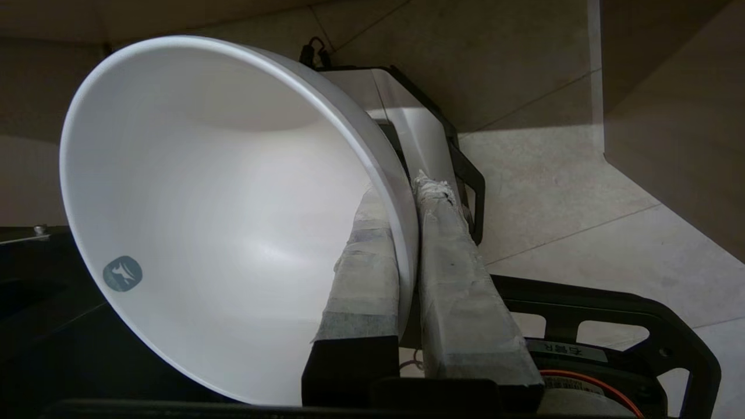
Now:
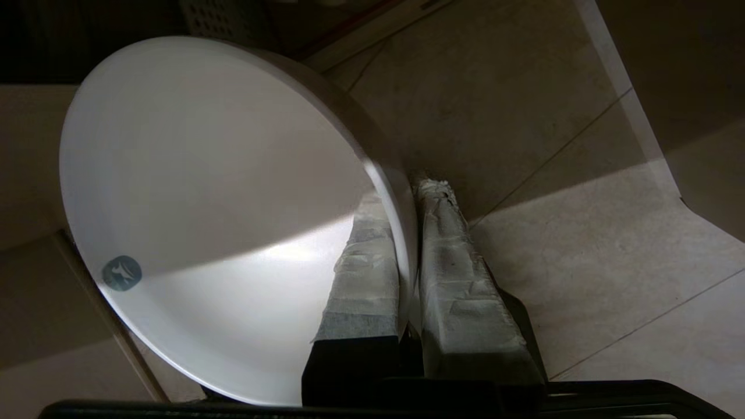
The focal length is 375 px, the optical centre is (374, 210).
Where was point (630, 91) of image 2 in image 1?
[598, 70]
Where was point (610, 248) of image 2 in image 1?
[548, 180]
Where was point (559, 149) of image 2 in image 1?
[539, 97]
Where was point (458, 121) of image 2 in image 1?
[477, 54]
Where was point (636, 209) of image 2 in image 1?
[574, 156]
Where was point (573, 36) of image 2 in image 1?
[577, 17]
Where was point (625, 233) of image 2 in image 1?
[562, 171]
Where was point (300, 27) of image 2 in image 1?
out of view
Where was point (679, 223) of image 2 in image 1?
[597, 174]
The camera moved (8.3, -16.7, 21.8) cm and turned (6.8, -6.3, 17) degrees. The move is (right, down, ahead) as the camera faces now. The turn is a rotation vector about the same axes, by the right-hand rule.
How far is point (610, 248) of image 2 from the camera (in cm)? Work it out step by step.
Match in image 1: (548, 180)
Lens distortion: small
Without the rotation = (548, 180) rotated by (-6.8, 6.3, -17) degrees = (587, 165)
Shift in y = 165 - 248 = -83 px
Pixels from centre = 165 - 210 = -45 px
Depth = (focal length · move down - pixels from centre · move ahead) / shift = (375 · (-16.7) - (-45) · 21.8) / (-83) = (-6262.5 - (-981)) / (-83) = -5281.5 / (-83) = 63.6 cm
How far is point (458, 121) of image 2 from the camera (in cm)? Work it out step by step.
Match in image 1: (477, 54)
Lens distortion: small
Without the rotation = (477, 54) rotated by (-6.8, 6.3, -17) degrees = (473, 71)
Shift in y = 71 - 121 = -50 px
Pixels from centre = 71 - 210 = -139 px
Depth = (focal length · move down - pixels from centre · move ahead) / shift = (375 · (-16.7) - (-139) · 21.8) / (-50) = (-6262.5 - (-3030.2)) / (-50) = -3232.3 / (-50) = 64.6 cm
